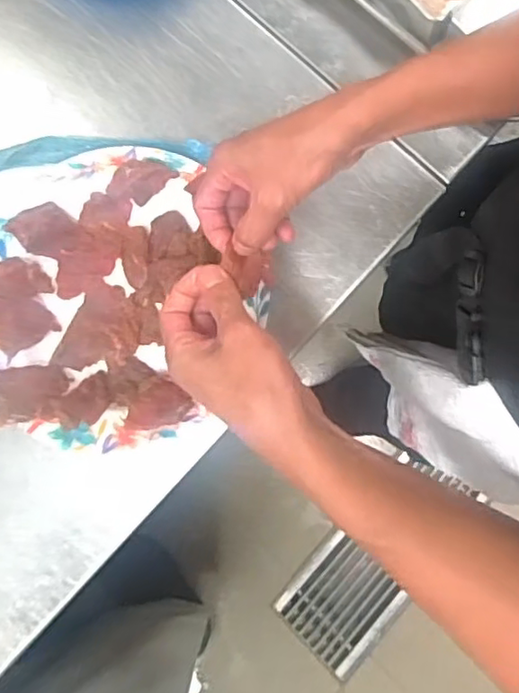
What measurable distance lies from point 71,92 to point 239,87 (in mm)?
163

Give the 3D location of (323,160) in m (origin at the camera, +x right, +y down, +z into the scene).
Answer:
(0.043, -0.126, 0.379)

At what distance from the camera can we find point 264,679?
140.1 centimetres

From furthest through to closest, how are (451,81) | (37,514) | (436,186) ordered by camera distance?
(37,514)
(436,186)
(451,81)

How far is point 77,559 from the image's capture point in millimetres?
581

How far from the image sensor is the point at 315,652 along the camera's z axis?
4.545 feet

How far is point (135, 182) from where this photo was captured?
525 mm

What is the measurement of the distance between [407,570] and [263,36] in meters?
0.456

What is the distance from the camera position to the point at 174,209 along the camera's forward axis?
1.763 ft

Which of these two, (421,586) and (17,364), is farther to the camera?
(17,364)

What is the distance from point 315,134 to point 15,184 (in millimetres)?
325

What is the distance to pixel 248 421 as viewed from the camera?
1.298 feet

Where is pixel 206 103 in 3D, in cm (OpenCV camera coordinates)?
(-5.1, -23.7, 54.4)

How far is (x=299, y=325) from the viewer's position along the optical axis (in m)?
0.548

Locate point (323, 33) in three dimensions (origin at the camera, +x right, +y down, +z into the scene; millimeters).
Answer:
(61, -308, 529)

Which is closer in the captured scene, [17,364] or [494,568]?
[494,568]

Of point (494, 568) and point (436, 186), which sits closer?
point (494, 568)

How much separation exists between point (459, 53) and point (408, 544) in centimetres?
29.3

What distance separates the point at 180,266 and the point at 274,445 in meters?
0.202

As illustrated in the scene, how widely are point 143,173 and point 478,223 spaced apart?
288mm

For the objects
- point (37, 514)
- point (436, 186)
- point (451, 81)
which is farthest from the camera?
point (37, 514)

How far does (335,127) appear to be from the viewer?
1.204ft

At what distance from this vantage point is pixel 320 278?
542 millimetres
